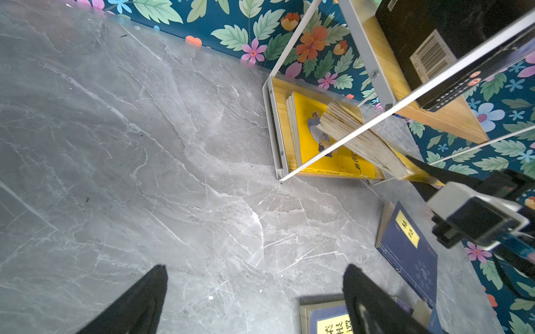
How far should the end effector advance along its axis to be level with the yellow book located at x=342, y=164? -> 27.0 centimeters
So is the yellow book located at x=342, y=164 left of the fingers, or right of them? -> right
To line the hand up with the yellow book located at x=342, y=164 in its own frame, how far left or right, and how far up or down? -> 17.4 centimeters right, 6.9 centimeters down
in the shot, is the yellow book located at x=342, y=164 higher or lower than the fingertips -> higher
